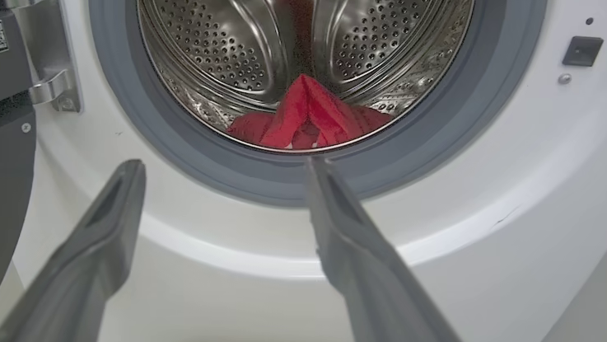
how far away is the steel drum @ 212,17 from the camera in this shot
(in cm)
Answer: 66.9cm
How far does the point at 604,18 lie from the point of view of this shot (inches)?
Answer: 12.6in
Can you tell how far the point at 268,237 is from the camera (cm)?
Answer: 43.5cm
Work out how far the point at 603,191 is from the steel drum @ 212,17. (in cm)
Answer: 56.7cm
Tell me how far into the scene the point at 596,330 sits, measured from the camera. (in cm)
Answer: 73.4cm
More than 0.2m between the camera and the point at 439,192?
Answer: Yes
